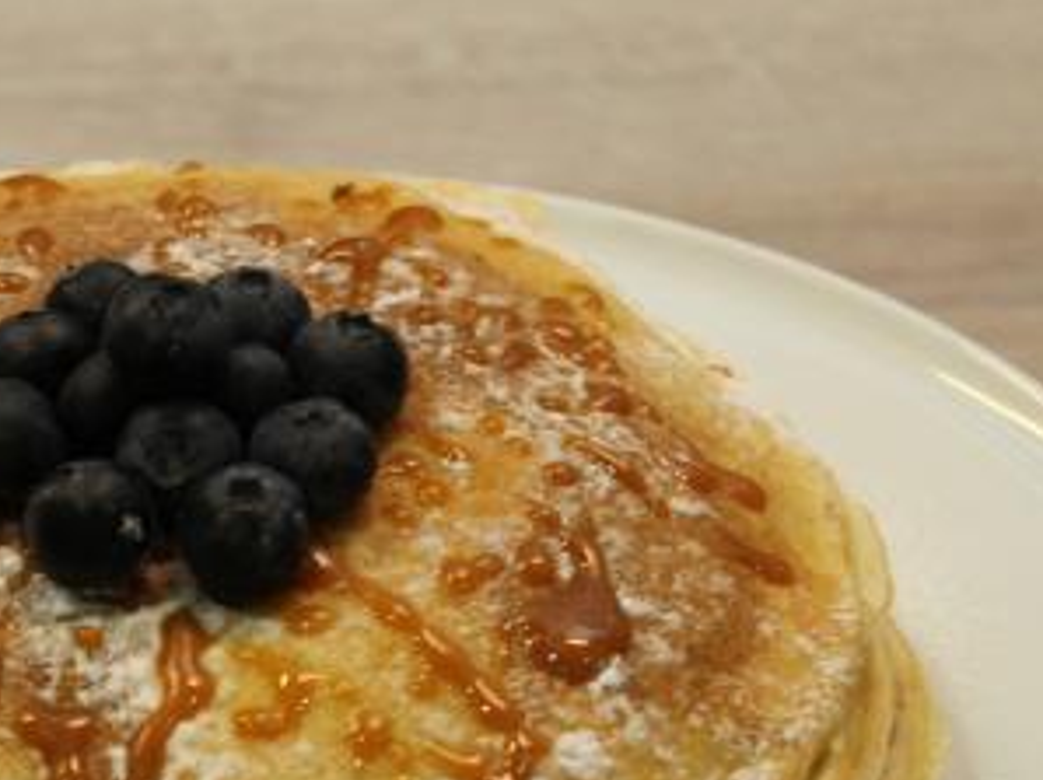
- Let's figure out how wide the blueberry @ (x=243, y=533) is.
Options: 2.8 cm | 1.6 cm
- 1.6 cm
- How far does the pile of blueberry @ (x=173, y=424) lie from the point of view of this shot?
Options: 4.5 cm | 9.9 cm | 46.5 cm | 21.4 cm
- 46.5 cm
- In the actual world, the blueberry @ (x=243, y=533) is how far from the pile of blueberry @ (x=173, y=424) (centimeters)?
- 2.0 cm
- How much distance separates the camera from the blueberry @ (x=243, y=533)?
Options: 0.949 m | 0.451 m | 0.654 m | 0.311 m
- 0.451 m
